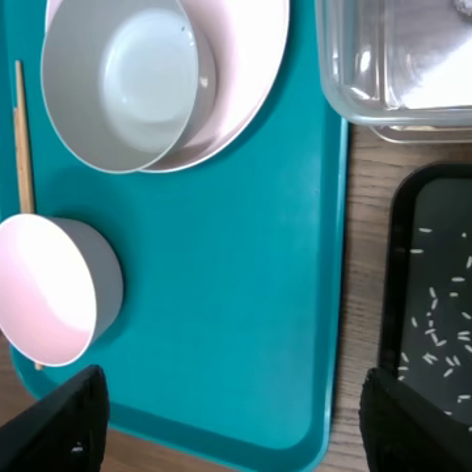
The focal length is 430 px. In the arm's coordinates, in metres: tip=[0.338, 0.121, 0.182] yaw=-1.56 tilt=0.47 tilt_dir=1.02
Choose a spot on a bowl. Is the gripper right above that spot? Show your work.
Bowl: at (50, 270)
Going straight down, the gripper lands at: (354, 240)
Offset right in the image ≈ -0.249 m
Offset up in the image ≈ -0.045 m
Image right, in the arm's axes = (cos(yaw), sin(yaw)) = (cos(-1.56), sin(-1.56)) = (0.011, -1.000)
Image up, in the arm's axes = (-sin(yaw), cos(yaw)) = (1.000, 0.011)
Move = offset right × image right + offset up × image up = -0.249 × (0.011, -1.000) + (-0.045) × (1.000, 0.011) = (-0.048, 0.249) m
Goal = tip + move = (0.338, 0.121) + (-0.048, 0.249) = (0.290, 0.370) m
Distance to move = √((-0.048)² + 0.249²) = 0.254 m
Lined up (within 0.02 m)? 0.254 ≥ 0.02, so no
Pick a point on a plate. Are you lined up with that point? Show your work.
Plate: at (243, 25)
Going straight down, the gripper lands at: (354, 240)
Offset right in the image ≈ -0.072 m
Offset up in the image ≈ 0.130 m
Image right, in the arm's axes = (cos(yaw), sin(yaw)) = (cos(-1.56), sin(-1.56)) = (0.011, -1.000)
Image up, in the arm's axes = (-sin(yaw), cos(yaw)) = (1.000, 0.011)
Move = offset right × image right + offset up × image up = -0.072 × (0.011, -1.000) + 0.130 × (1.000, 0.011) = (0.129, 0.073) m
Goal = tip + move = (0.338, 0.121) + (0.129, 0.073) = (0.467, 0.194) m
Distance to move = √(0.129² + 0.073²) = 0.148 m
Lined up (within 0.02 m)? 0.148 ≥ 0.02, so no
